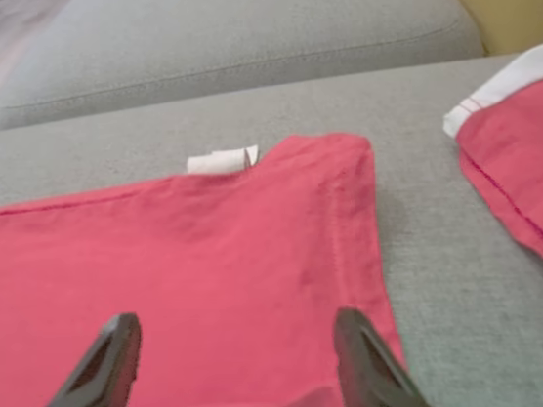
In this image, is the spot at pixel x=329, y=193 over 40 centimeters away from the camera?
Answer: no
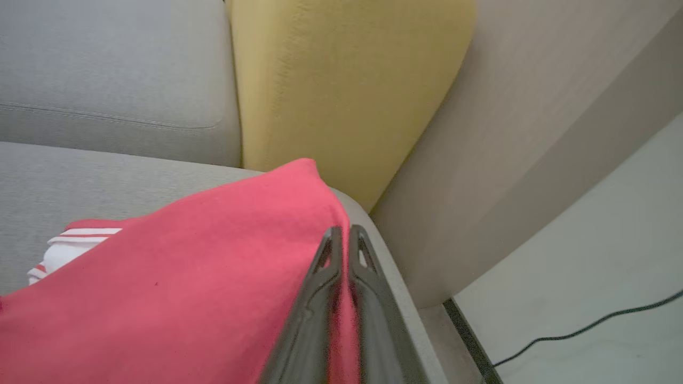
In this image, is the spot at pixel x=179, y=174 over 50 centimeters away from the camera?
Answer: no
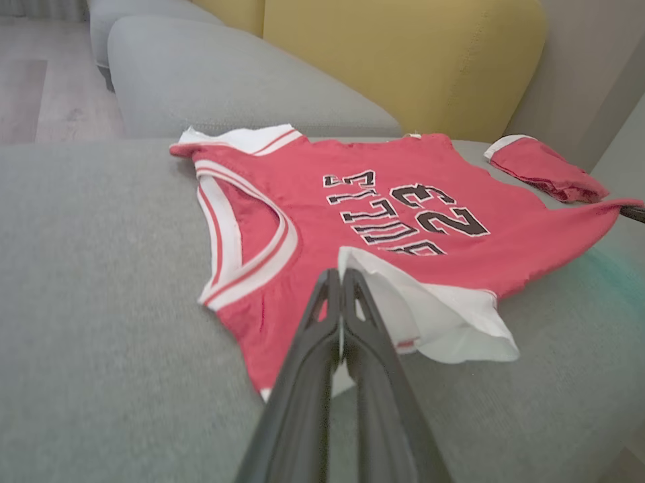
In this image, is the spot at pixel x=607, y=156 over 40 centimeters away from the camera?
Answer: yes
